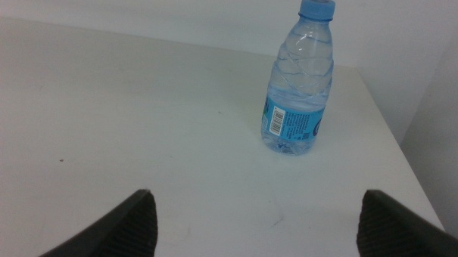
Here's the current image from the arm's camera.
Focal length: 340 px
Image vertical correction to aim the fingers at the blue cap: up
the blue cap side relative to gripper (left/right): right
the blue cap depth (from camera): 30.6 centimetres
